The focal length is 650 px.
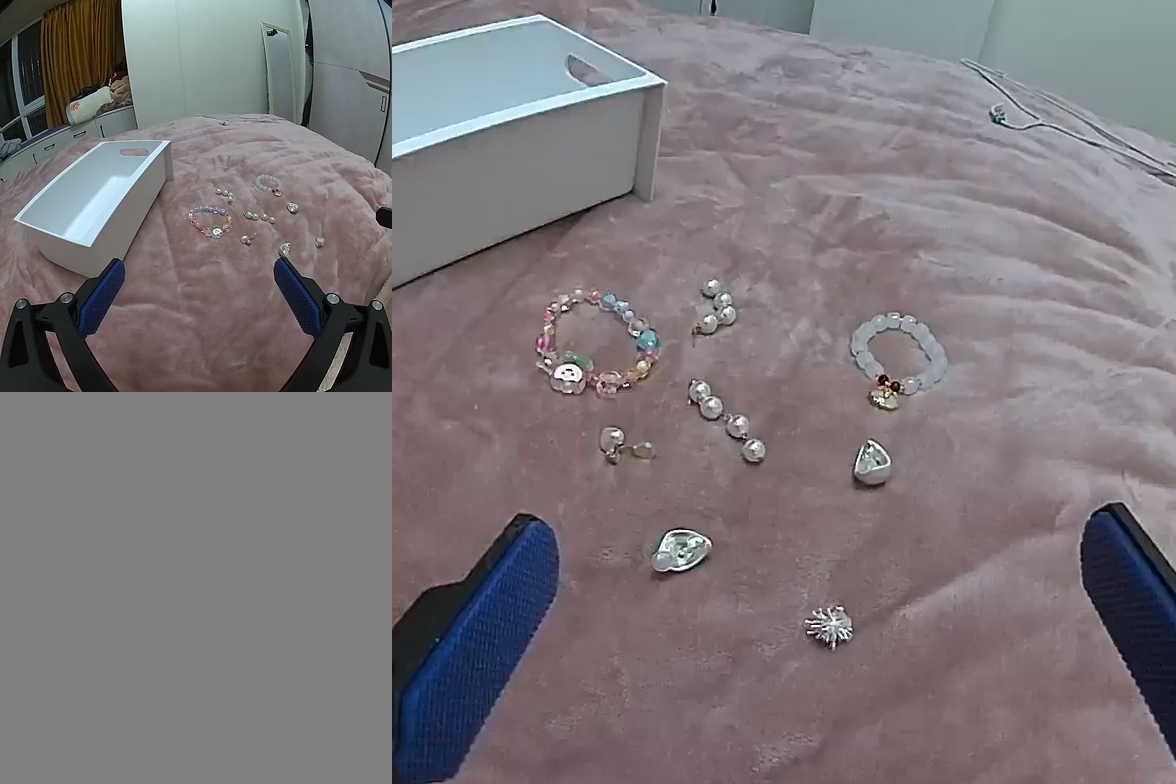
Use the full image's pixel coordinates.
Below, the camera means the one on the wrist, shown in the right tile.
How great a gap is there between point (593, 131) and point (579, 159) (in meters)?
0.02

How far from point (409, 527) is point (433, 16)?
74.3 cm

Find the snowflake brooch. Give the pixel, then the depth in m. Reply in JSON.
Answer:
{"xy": [831, 627], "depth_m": 0.272}

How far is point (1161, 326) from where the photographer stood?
435 mm

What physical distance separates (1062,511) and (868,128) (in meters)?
0.45

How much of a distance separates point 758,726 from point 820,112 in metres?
0.58

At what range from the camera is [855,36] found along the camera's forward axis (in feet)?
4.14

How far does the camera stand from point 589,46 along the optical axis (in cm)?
44.2

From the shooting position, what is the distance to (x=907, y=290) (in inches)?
17.29

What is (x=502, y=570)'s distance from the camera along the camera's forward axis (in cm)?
9.1

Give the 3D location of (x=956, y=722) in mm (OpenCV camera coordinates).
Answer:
(70, 141, 241)

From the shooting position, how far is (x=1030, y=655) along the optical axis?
26.1 cm

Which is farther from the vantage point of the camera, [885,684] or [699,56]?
[699,56]

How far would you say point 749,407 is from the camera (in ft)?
1.16

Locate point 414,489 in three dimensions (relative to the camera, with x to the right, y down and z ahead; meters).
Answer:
(-0.181, 0.051, 0.279)

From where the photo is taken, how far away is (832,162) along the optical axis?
556 millimetres

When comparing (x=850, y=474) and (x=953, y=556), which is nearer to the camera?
(x=953, y=556)

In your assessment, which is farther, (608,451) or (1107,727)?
(608,451)
